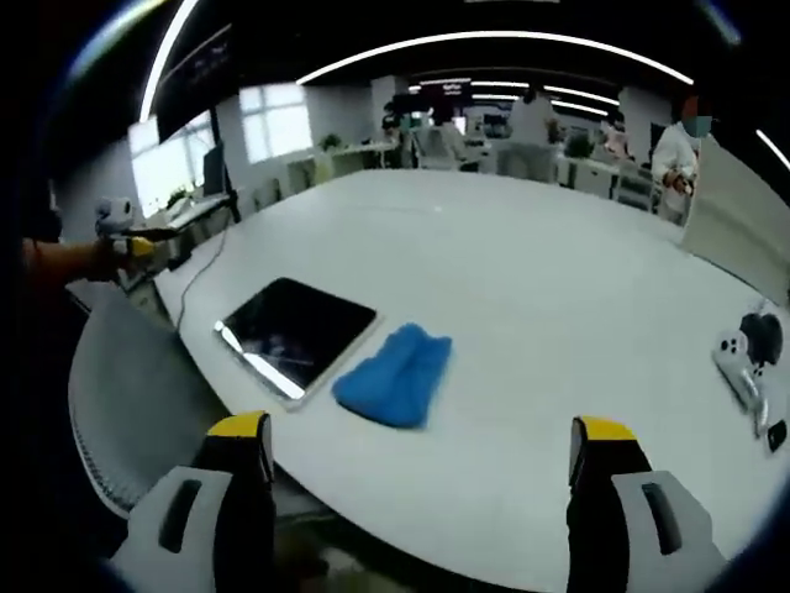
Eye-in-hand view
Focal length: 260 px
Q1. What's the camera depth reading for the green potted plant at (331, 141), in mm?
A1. roughly 3667 mm

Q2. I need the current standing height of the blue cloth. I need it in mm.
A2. roughly 21 mm

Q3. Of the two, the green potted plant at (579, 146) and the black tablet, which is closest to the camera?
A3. the black tablet

